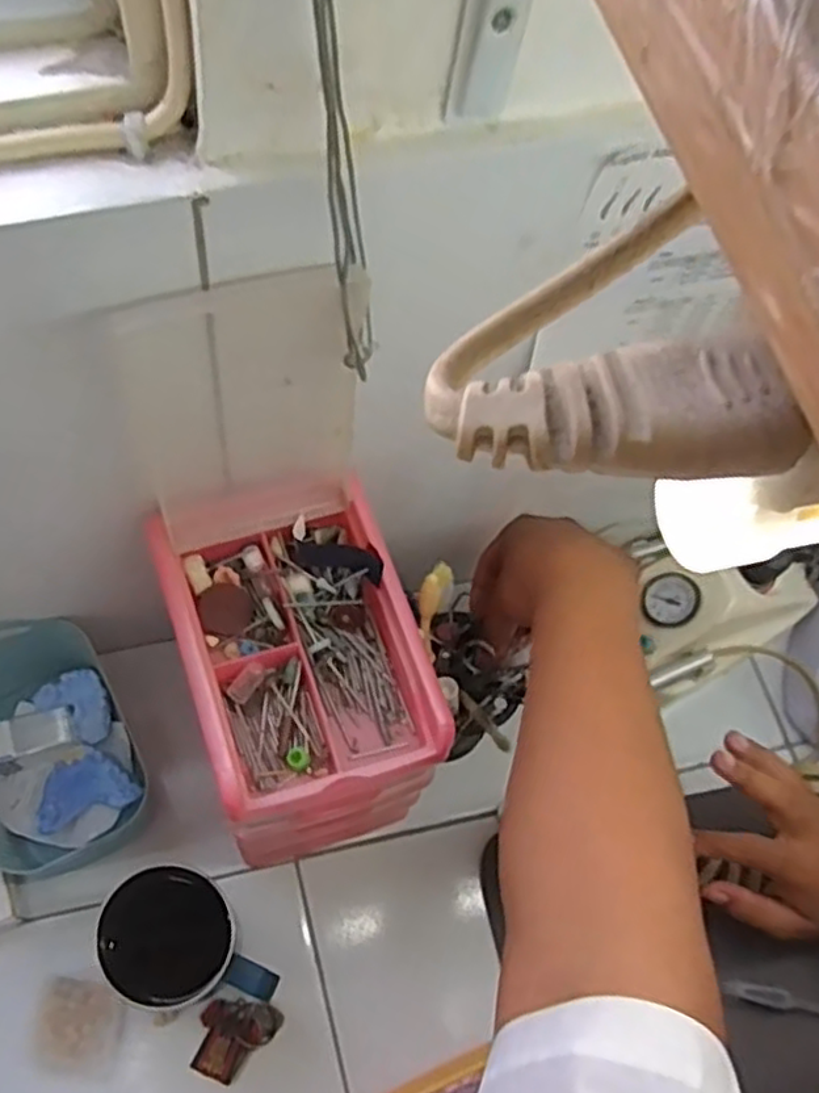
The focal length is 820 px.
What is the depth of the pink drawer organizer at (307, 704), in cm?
54.3
